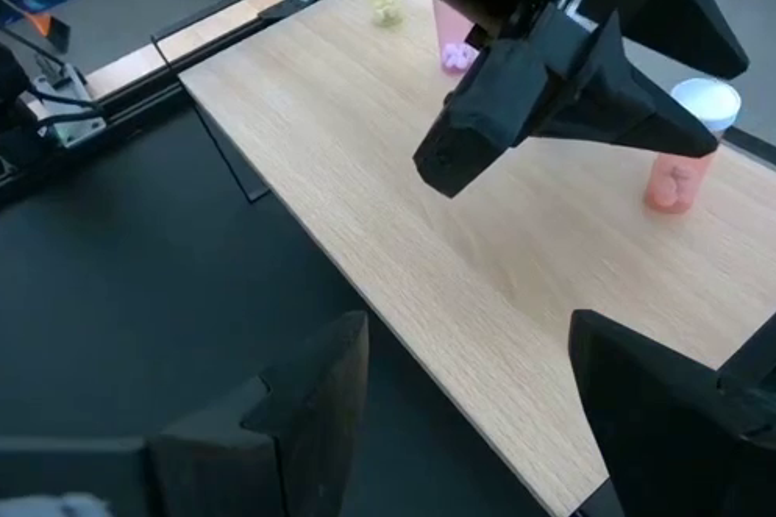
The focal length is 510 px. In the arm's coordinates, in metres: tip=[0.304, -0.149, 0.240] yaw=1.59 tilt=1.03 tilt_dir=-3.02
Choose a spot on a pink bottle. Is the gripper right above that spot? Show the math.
Pink bottle: pixel (709, 99)
Going straight down, the gripper lands at: (492, 459)
Offset right in the image ≈ 0.100 m
Offset up in the image ≈ 0.118 m
Image right, in the arm's axes = (cos(yaw), sin(yaw)) = (cos(1.59), sin(1.59)) = (-0.019, 1.000)
Image up, in the arm's axes = (-sin(yaw), cos(yaw)) = (-1.000, -0.019)
Move = offset right * image right + offset up * image up = 0.100 * (-0.019, 1.000) + 0.118 * (-1.000, -0.019) = (-0.120, 0.098) m
New position = tip + move = (0.304, -0.149) + (-0.120, 0.098) = (0.184, -0.051) m
Length of the move = sqrt((-0.120)^2 + 0.098^2) = 0.155 m
Lined up (within 0.02 m)? 0.155 >= 0.02, so no
